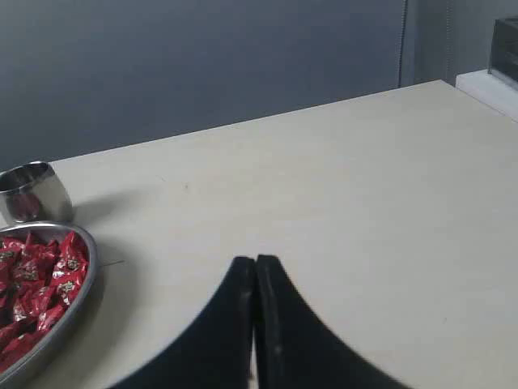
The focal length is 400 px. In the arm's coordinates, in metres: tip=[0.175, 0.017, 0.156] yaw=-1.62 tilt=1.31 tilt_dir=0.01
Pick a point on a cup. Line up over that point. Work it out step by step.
Cup: at (34, 191)
Spot straight below the gripper: below the picture
Error right in the picture ≈ -0.285 m
Error up in the picture ≈ 0.284 m
Picture right, in the arm's axes = (cos(yaw), sin(yaw)) = (cos(-1.62), sin(-1.62)) = (-0.049, -0.999)
Picture up, in the arm's axes = (-sin(yaw), cos(yaw)) = (0.999, -0.049)
Move = error right × picture right + error up × picture up = -0.285 × (-0.049, -0.999) + 0.284 × (0.999, -0.049) = (0.298, 0.271) m
Goal = tip + move = (0.175, 0.017) + (0.298, 0.271) = (0.473, 0.288) m
Distance to move = √(0.298² + 0.271²) = 0.403 m
Lined up already (within 0.02 m)? 0.403 ≥ 0.02, so no
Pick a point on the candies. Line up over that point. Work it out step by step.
Candies: at (40, 284)
Spot straight below the gripper: below the picture
Error right in the picture ≈ -0.258 m
Error up in the picture ≈ 0.189 m
Picture right, in the arm's axes = (cos(yaw), sin(yaw)) = (cos(-1.62), sin(-1.62)) = (-0.049, -0.999)
Picture up, in the arm's axes = (-sin(yaw), cos(yaw)) = (0.999, -0.049)
Move = error right × picture right + error up × picture up = -0.258 × (-0.049, -0.999) + 0.189 × (0.999, -0.049) = (0.201, 0.248) m
Goal = tip + move = (0.175, 0.017) + (0.201, 0.248) = (0.376, 0.265) m
Distance to move = √(0.201² + 0.248²) = 0.319 m
Lined up already (within 0.02 m)? 0.319 ≥ 0.02, so no
